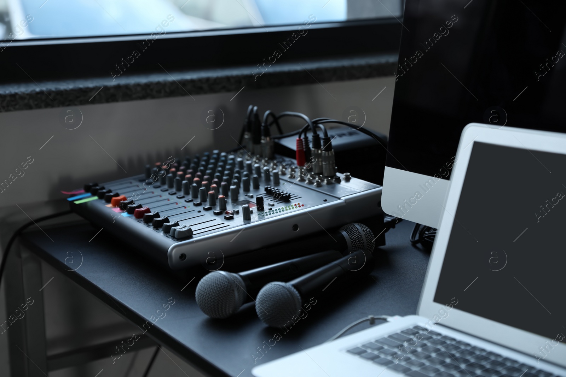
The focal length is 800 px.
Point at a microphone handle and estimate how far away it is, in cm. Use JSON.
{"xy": [284, 271], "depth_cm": 83.2}
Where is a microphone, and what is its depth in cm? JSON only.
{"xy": [250, 282], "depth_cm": 80.0}
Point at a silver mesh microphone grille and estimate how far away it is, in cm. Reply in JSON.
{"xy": [220, 294], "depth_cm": 77.2}
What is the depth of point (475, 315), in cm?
70.0
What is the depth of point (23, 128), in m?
1.08
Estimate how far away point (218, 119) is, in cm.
124.7
